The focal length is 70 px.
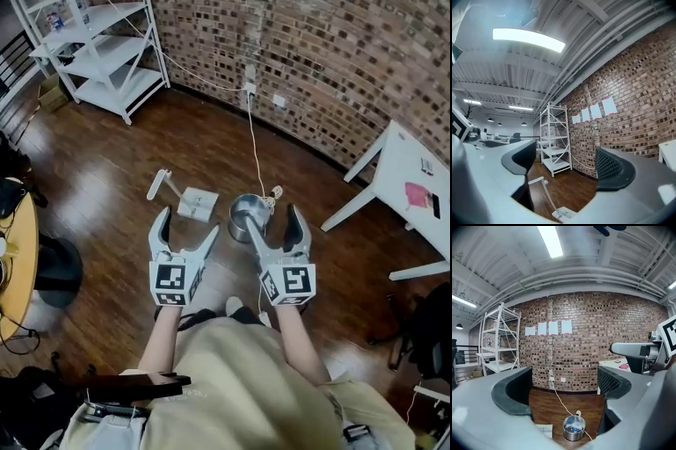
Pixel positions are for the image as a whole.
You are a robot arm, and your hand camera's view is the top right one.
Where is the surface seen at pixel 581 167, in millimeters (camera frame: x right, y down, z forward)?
(432, 1348, 1329)

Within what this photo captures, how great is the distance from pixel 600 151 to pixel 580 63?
1.704 metres

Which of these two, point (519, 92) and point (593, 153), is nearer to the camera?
point (593, 153)

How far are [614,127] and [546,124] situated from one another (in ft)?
5.107

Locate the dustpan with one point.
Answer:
[565,214]

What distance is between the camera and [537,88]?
2627 mm

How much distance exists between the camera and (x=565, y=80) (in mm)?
1819

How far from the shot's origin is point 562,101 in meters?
2.448

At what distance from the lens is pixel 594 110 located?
1273 mm

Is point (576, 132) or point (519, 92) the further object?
point (519, 92)

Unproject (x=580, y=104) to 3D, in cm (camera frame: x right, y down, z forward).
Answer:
(42.7, -19.3, 163.5)

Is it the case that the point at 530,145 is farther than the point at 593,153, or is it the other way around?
the point at 593,153

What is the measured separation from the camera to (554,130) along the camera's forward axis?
9.121 ft

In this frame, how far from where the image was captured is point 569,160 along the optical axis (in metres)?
1.740

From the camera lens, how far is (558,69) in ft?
5.652

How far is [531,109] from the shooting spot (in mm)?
3247

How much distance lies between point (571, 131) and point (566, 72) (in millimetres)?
1789

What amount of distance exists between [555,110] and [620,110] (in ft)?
5.877
